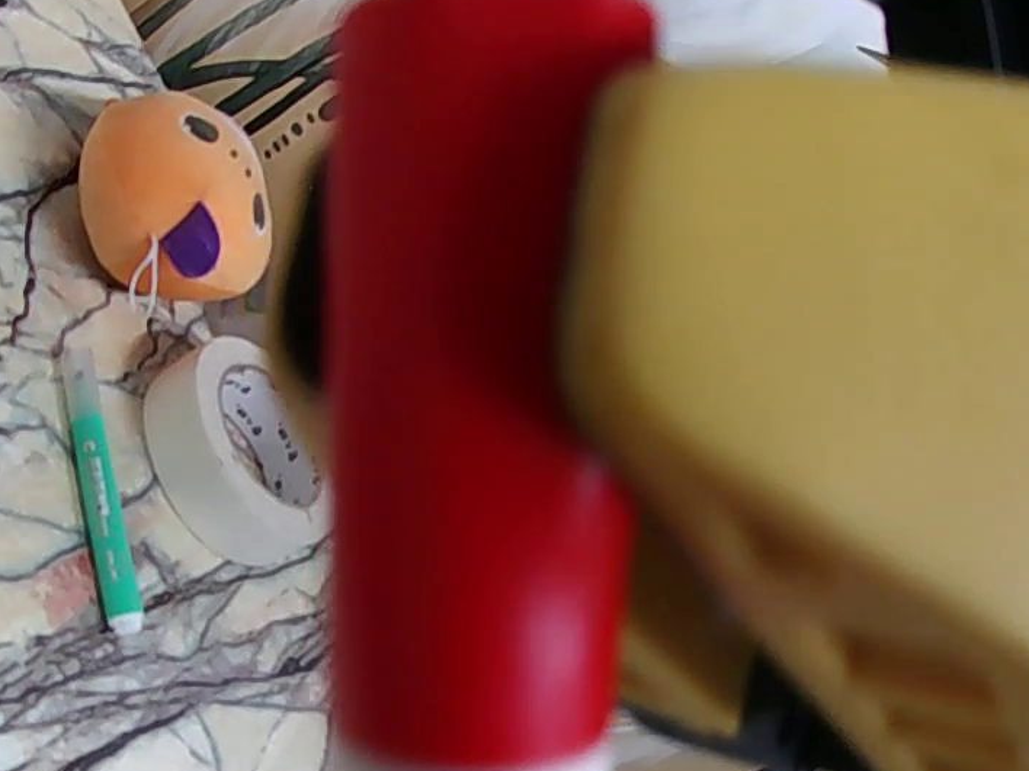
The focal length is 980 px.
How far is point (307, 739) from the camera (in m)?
0.465
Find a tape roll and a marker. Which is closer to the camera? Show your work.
Tape roll: pixel (233, 465), depth ~ 44.5 cm
Marker: pixel (103, 516), depth ~ 38.8 cm
Comparison: 38.8 < 44.5
Answer: marker
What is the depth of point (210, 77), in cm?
68.1
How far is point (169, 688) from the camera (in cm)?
39.6
